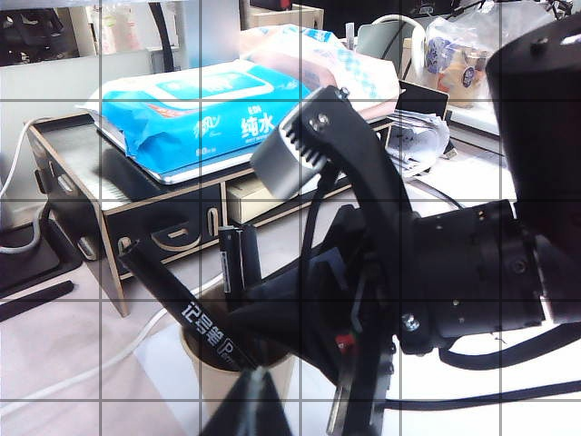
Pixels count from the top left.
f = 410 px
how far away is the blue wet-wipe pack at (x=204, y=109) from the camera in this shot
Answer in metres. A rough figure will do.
0.36 m

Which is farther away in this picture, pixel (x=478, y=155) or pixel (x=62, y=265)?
pixel (x=478, y=155)

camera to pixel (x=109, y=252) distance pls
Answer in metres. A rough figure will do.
0.33 m

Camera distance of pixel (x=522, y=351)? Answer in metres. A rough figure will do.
0.17 m

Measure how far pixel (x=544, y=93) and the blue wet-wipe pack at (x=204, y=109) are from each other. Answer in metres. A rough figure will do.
0.28 m

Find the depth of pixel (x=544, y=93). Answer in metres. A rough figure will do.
0.12 m

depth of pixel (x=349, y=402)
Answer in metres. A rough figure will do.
0.14 m

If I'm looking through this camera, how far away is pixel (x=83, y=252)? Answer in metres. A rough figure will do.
0.38 m

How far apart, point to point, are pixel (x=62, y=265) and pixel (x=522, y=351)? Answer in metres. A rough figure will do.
0.41 m

